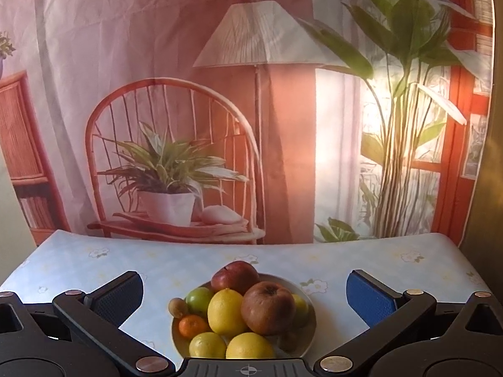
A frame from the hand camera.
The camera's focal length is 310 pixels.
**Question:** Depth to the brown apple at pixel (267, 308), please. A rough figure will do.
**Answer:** It's about 0.33 m away.

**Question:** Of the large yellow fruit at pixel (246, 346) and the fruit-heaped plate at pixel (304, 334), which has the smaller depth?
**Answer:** Closer: the large yellow fruit

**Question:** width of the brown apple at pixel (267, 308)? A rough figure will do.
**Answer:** Approximately 0.06 m.

